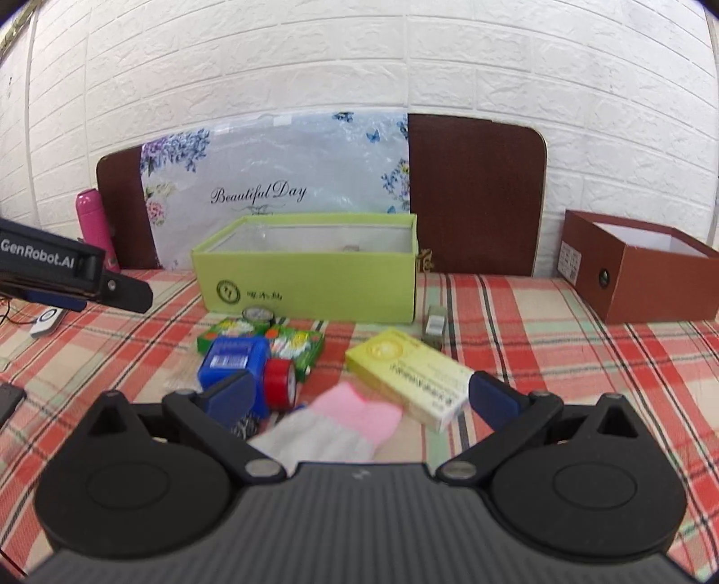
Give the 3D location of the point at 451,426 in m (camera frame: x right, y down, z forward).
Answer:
(0.075, 0.111, 0.254)

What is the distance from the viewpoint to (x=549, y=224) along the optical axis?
48.1cm

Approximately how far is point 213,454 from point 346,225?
45.4 cm

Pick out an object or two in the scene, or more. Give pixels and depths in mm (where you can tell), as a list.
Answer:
- blue box (234, 360): 251 mm
- red tape roll (280, 382): 252 mm
- yellow carton (409, 373): 288 mm
- pink-and-white sock (342, 425)
- brown box (638, 270): 305 mm
- green box (310, 283): 374 mm

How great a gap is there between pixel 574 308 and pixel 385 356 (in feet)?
0.913

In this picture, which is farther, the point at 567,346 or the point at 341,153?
the point at 341,153

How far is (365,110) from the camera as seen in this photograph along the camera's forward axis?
44.6cm

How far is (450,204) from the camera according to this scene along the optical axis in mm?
470

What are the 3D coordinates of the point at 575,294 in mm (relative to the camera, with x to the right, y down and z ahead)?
(313, 4, 416)

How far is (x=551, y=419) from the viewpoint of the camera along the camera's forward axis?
0.073 meters

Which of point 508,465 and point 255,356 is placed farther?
point 255,356

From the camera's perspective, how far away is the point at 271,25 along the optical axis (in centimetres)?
39.3

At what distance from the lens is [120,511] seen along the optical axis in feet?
0.115

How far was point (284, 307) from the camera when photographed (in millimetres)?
395

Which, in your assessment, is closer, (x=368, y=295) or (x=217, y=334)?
(x=217, y=334)

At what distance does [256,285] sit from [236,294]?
0.035 meters

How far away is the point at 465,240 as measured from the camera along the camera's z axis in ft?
1.609

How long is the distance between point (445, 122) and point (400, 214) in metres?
0.151
